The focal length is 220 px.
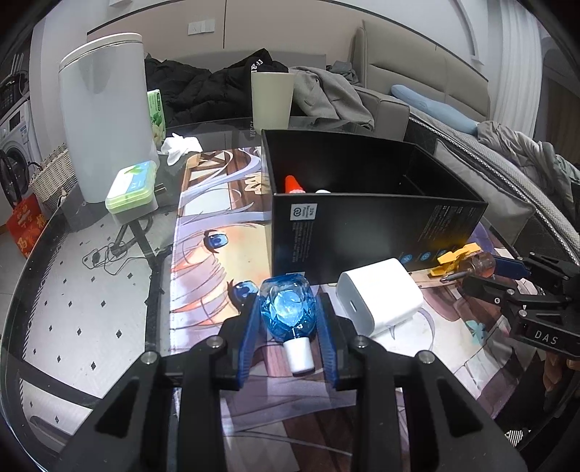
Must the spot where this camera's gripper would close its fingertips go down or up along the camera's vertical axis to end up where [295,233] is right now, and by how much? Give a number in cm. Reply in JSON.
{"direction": "up", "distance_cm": 3.9}

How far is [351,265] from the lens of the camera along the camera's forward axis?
0.143m

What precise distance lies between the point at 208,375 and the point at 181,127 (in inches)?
22.62

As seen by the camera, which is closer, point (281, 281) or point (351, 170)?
point (281, 281)

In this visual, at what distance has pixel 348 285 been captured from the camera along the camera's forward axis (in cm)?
12.8

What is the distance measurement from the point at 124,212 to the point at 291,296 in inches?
7.29

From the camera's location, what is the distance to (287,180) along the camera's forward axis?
8.20 inches

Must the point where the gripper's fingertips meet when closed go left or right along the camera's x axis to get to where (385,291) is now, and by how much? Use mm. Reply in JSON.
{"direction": "right", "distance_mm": 57}

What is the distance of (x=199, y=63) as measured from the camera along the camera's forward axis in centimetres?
92.0

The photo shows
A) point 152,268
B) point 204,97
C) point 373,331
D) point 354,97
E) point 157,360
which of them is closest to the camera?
point 157,360

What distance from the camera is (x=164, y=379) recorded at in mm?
61

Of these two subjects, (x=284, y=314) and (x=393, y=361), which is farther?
(x=284, y=314)

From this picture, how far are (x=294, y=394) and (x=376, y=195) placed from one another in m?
0.114

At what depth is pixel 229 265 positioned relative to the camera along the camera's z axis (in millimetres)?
162

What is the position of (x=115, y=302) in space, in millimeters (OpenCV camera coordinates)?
(-133, 47, 128)

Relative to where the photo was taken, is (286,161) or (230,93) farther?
(230,93)

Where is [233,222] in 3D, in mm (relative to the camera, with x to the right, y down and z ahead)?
(-51, -17, 198)

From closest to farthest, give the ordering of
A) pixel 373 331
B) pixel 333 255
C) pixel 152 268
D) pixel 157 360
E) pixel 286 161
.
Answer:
1. pixel 157 360
2. pixel 373 331
3. pixel 333 255
4. pixel 152 268
5. pixel 286 161

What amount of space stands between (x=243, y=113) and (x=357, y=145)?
69.7cm

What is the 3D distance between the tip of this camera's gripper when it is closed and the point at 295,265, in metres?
0.021

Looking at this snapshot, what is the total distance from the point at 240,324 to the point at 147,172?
0.199m

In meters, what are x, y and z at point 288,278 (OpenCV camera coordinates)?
(0.000, 0.022, 0.129)

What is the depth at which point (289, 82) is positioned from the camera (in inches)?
12.90

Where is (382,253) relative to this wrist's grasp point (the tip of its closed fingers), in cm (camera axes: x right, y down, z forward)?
(6.4, -2.6, 1.1)

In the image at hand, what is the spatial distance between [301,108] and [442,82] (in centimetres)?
153.8

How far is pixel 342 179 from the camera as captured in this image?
0.746 feet

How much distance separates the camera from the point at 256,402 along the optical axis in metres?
0.094
